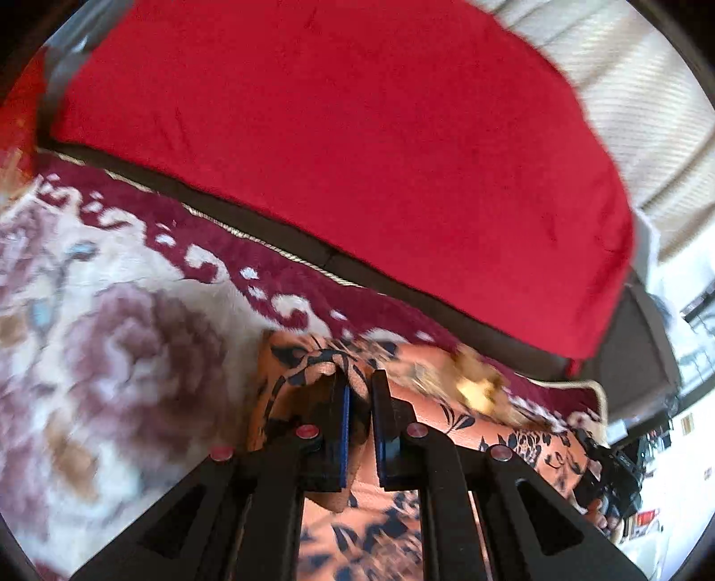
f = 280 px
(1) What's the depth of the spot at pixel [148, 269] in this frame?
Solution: 173 mm
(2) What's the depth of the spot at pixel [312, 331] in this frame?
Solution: 246 mm
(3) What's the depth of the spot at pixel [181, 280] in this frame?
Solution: 191 mm
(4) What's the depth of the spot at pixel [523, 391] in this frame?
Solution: 408 mm
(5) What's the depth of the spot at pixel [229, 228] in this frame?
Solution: 265 mm
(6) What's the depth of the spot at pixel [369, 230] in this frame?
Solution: 297 mm
